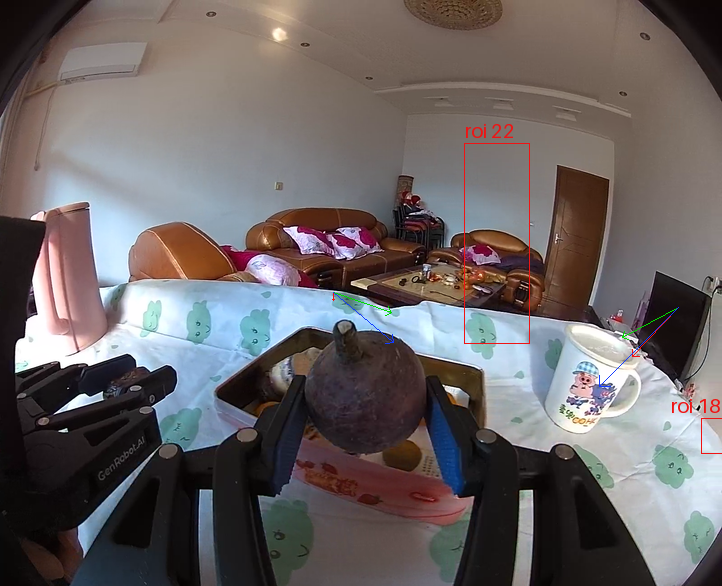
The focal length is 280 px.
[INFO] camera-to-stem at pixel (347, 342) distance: 9.4 centimetres
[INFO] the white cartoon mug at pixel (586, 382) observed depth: 19.7 centimetres
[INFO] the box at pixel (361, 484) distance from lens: 14.8 centimetres
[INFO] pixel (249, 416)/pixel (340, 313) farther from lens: pixel (340, 313)
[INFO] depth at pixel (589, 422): 20.3 centimetres
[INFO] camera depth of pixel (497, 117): 324.4 centimetres
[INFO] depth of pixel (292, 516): 14.0 centimetres
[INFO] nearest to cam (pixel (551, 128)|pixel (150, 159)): pixel (150, 159)
